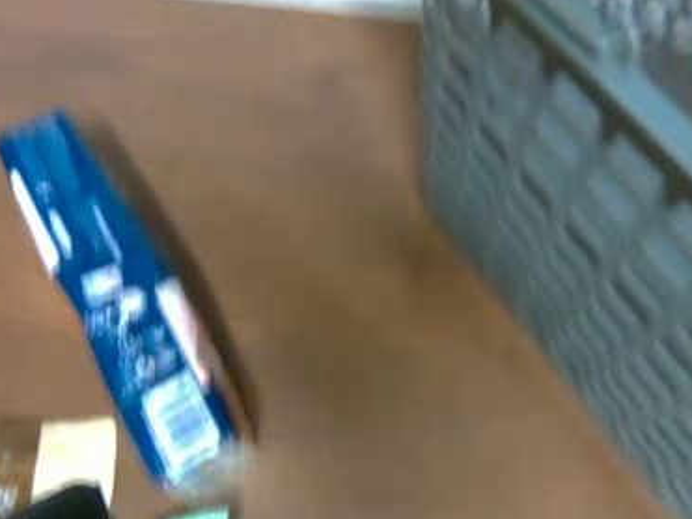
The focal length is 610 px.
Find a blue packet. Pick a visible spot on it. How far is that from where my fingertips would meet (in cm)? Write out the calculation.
Where the fingertips would meet: at (390, 518), depth: about 9.5 cm
Blue packet: at (155, 351), depth: about 35.9 cm
Ahead = object depth - fingertip depth = 35.9 - 9.5 = 26.4 cm
Right of the fingertips: about -14.2 cm
Down from the fingertips: about -0.5 cm
Straight-line distance = sqrt(ahead^2 + right^2 + down^2) = sqrt(26.4^2 + (-14.2)^2 + (-0.5)^2) = 30.0 cm
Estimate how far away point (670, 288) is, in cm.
25.7
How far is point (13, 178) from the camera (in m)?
0.395
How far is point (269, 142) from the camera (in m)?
0.513
